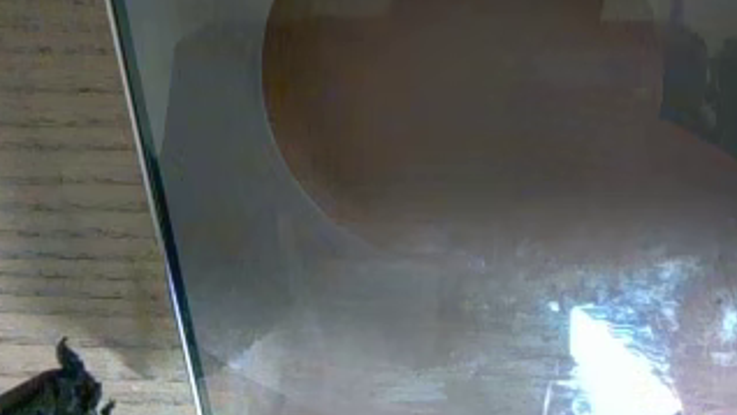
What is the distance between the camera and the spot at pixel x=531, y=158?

about 0.098 meters

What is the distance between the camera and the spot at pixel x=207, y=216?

about 0.108 meters

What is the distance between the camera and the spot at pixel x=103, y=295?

about 0.115 meters

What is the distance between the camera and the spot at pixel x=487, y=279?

about 0.106 meters

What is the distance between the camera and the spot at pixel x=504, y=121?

about 0.096 meters

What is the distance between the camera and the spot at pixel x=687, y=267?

about 0.102 meters

